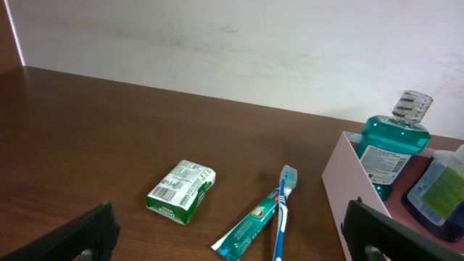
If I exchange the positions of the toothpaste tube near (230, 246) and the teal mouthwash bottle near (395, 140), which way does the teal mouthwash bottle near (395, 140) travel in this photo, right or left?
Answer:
left
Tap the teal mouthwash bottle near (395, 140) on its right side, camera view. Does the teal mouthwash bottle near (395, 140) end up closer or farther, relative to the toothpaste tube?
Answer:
closer
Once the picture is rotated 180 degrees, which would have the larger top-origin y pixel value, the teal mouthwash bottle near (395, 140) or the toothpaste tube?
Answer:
the teal mouthwash bottle
